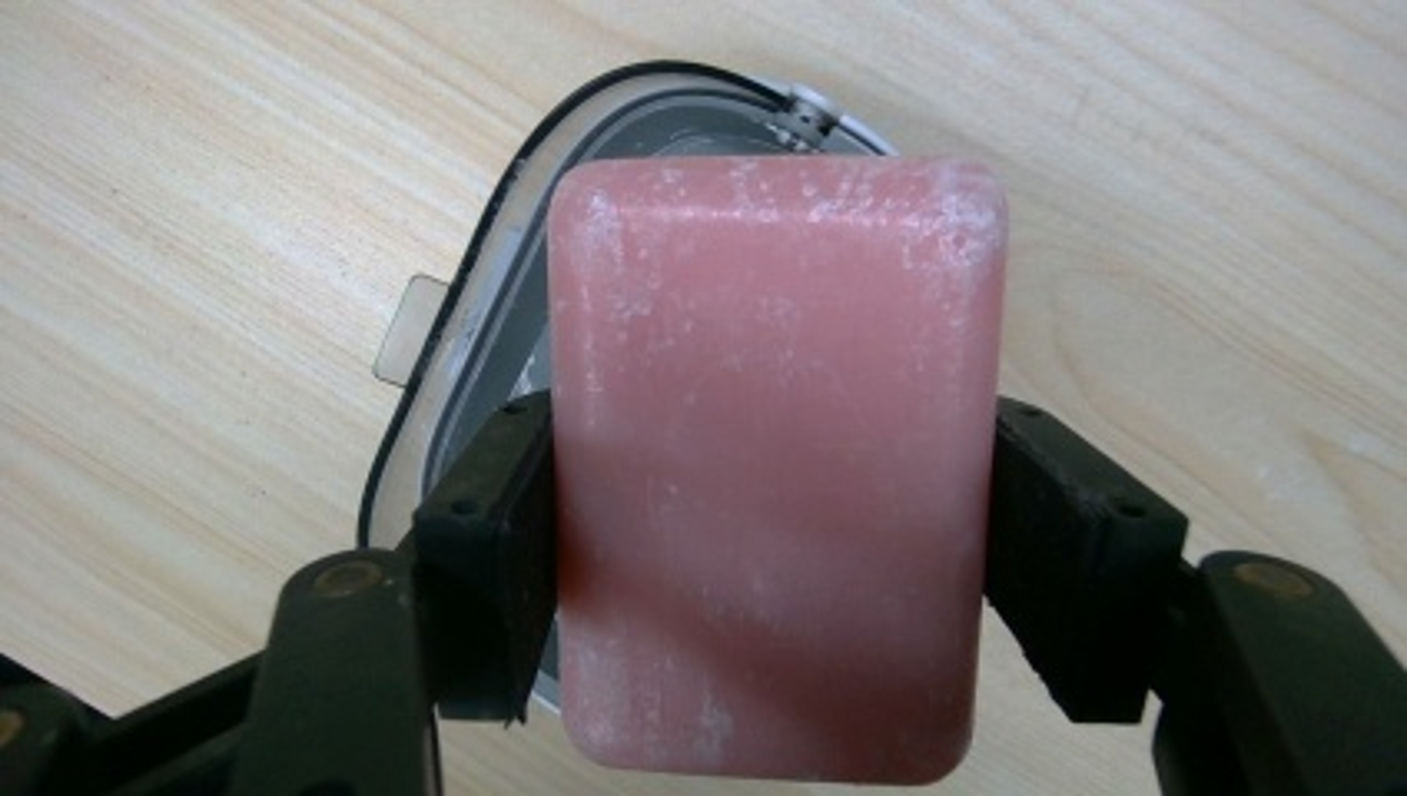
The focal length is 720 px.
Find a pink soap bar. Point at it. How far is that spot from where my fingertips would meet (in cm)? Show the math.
Where the fingertips would meet: pixel (759, 439), depth ≈ 11.2 cm
Pink soap bar: pixel (774, 286), depth ≈ 7.6 cm
Ahead = object depth − fingertip depth = 7.6 − 11.2 = -3.6 cm
Right of the fingertips ≈ -0.1 cm
Down from the fingertips ≈ -1.8 cm
Distance = √(ahead² + right² + down²) = √((-3.6)² + (-0.1)² + (-1.8)²) = 4.0 cm
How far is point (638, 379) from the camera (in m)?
0.08
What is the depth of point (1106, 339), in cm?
17.1
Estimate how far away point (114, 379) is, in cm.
20.5
